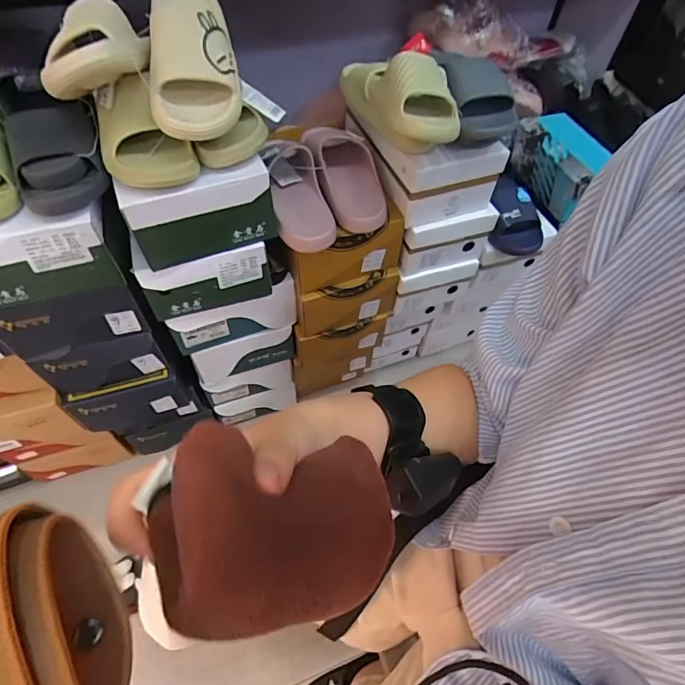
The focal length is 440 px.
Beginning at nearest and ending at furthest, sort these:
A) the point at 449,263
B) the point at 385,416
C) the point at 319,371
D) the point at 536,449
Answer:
the point at 536,449
the point at 385,416
the point at 449,263
the point at 319,371

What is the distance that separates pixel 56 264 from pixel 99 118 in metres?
0.191

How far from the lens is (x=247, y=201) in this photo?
0.594 metres

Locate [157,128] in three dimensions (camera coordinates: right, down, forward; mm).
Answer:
(-220, -255, 522)

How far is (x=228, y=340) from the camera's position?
852mm

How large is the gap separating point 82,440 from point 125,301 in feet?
1.491

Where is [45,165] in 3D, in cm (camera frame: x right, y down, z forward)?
(-35.1, -20.9, 51.9)

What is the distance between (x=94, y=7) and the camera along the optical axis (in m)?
0.485

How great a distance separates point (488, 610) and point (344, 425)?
0.141 meters

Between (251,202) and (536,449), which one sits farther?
(251,202)

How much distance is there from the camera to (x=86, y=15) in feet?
1.572

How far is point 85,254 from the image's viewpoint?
566 millimetres

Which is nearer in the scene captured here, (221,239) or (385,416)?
(385,416)

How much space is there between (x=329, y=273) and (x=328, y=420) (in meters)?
0.516

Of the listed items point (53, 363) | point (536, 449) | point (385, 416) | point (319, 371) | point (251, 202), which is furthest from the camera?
point (319, 371)

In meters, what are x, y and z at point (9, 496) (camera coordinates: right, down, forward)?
(-0.796, 0.368, 1.049)

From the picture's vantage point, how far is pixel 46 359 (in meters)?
0.703

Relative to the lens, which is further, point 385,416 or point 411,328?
point 411,328

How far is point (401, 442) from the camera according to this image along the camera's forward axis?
0.323m

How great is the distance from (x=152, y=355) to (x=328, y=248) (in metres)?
0.371

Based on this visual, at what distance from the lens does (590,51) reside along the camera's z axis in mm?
1163

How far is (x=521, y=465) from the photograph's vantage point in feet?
0.914

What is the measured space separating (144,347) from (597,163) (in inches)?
38.18
